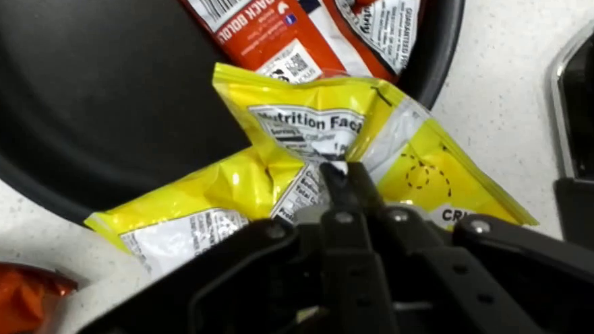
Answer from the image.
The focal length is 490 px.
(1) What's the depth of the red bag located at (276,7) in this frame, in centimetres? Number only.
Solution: 23.8
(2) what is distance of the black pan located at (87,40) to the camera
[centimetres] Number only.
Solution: 25.2
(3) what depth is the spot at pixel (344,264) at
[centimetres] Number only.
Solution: 9.9
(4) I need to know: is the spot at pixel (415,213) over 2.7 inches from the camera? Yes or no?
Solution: yes
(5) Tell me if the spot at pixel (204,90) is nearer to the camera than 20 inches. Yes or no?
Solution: yes
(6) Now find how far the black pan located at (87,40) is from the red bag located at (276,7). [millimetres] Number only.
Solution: 103
